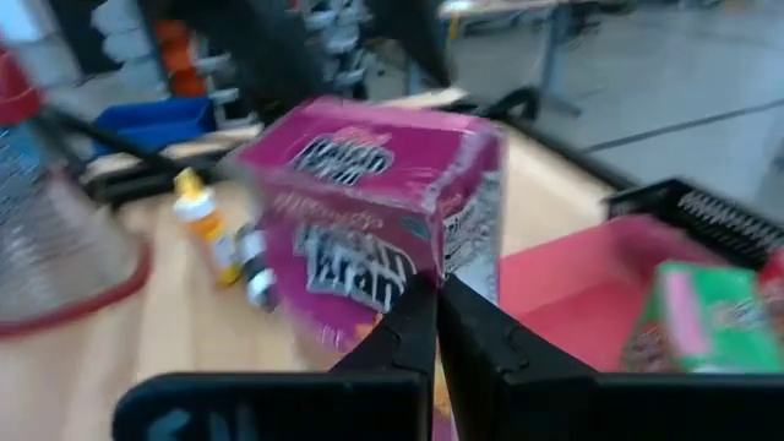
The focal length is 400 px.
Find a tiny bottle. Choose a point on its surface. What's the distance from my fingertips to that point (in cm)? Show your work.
Where the fingertips would meet: pixel (432, 289), depth ≈ 10.9 cm
Tiny bottle: pixel (197, 212), depth ≈ 34.1 cm
Ahead = object depth - fingertip depth = 34.1 - 10.9 = 23.2 cm
Right of the fingertips ≈ -18.0 cm
Down from the fingertips ≈ -2.6 cm
Straight-line distance = √(ahead² + right² + down²) = √(23.2² + (-18.0)² + (-2.6)²) = 29.5 cm
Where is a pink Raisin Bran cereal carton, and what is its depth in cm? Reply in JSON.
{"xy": [376, 177], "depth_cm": 9.9}
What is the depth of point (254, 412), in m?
0.035
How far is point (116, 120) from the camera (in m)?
2.107
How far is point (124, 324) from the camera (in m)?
0.358
